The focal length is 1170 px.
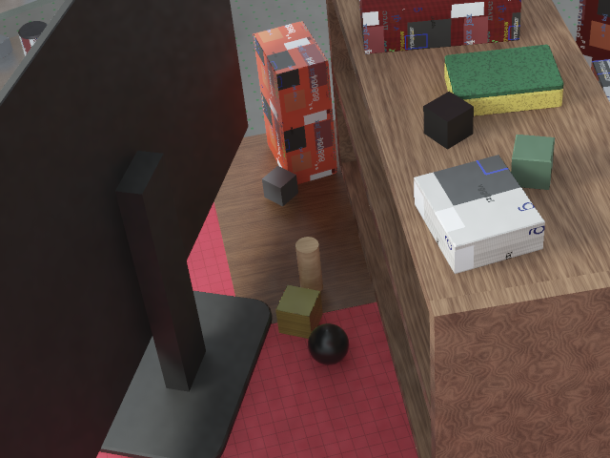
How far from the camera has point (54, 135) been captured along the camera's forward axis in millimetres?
890

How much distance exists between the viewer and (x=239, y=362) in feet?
3.977

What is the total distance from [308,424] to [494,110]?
36.3 centimetres

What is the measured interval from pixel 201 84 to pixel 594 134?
407 mm

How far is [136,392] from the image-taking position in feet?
3.918

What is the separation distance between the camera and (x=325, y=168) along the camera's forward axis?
1.418 metres

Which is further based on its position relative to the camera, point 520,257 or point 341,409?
point 341,409

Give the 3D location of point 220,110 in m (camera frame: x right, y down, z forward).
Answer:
(-0.091, -0.128, 1.263)

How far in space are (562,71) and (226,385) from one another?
0.454 metres

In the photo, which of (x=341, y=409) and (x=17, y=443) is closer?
(x=17, y=443)

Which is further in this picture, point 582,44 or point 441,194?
point 582,44

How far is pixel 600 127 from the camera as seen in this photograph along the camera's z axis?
1.012 metres

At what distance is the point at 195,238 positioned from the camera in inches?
48.58

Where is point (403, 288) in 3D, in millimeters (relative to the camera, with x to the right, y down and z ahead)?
(91, 55, 1077)

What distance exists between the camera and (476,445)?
98.9 centimetres

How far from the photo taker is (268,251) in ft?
4.401

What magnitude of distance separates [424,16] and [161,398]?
18.09 inches
